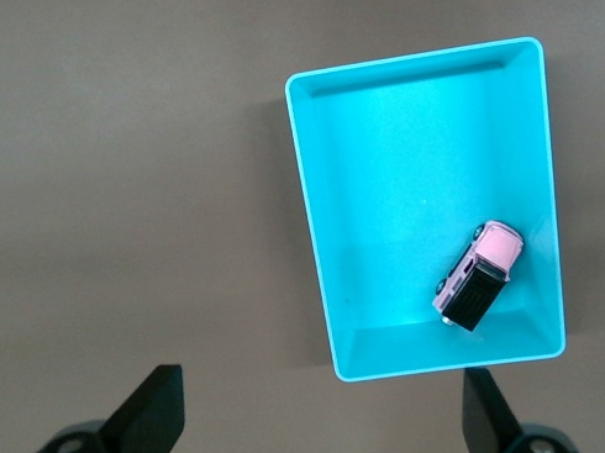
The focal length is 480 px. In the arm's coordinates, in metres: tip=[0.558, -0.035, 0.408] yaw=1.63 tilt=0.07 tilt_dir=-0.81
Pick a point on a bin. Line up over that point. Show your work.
Bin: pixel (425, 209)
Where the gripper would land: (366, 196)
Gap right in the image ≈ 0.070 m
Gap up in the image ≈ -0.016 m
Image right, in the arm's axes = (cos(yaw), sin(yaw)) = (cos(1.63), sin(1.63)) = (-0.059, 0.998)
Image up, in the arm's axes = (-sin(yaw), cos(yaw)) = (-0.998, -0.059)
Move = gap right × image right + gap up × image up = 0.070 × (-0.059, 0.998) + (-0.016) × (-0.998, -0.059) = (0.012, 0.071) m
Goal = tip + move = (0.558, -0.035) + (0.012, 0.071) = (0.570, 0.036) m
Length of the move = √(0.012² + 0.071²) = 0.072 m
Lined up before moving (within 0.02 m)? 0.072 ≥ 0.02, so no
